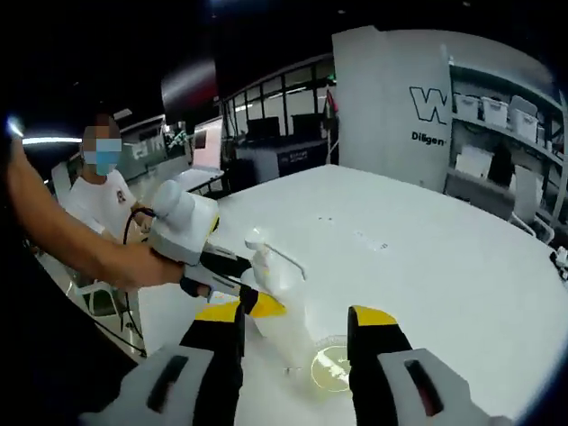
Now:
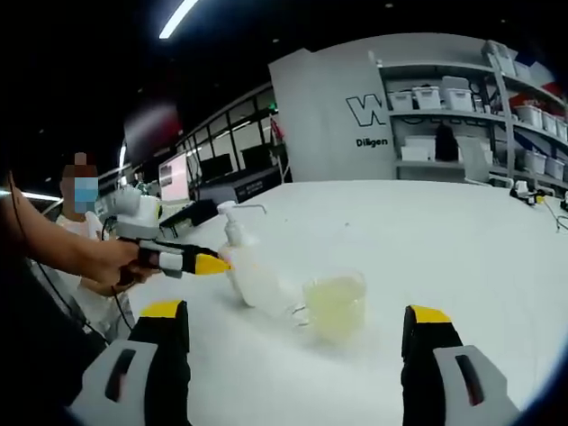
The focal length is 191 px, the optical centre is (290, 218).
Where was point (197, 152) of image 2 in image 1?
[246, 109]
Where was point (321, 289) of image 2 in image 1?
[325, 357]
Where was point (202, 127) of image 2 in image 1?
[254, 85]
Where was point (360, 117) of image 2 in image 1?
[421, 110]
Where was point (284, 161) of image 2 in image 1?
[333, 136]
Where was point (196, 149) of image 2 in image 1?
[246, 106]
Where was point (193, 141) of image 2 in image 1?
[244, 98]
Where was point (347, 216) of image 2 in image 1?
[388, 234]
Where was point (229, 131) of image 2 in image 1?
[282, 94]
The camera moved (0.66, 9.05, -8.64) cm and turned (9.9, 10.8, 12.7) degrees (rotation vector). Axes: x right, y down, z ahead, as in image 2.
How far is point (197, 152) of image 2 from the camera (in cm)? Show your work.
Match in image 1: (246, 109)
Lens distortion: too large to triangulate
Depth ≈ 454.7 cm
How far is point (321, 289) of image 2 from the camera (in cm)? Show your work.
Match in image 1: (325, 357)
Lens distortion: too large to triangulate
Depth ≈ 24.9 cm
